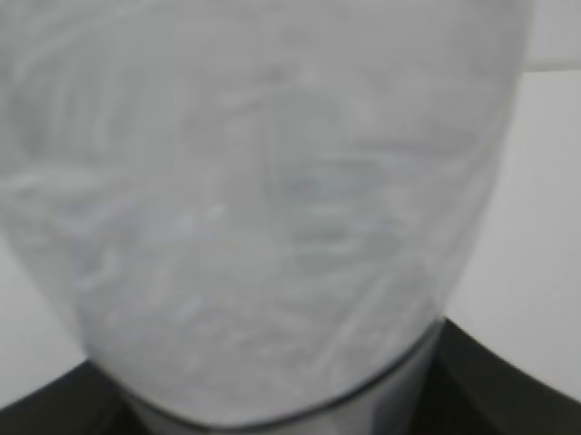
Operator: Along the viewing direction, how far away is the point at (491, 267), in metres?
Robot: 0.257 m
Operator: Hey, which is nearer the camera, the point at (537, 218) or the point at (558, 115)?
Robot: the point at (537, 218)
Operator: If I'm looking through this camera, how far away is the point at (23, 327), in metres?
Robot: 0.259 m
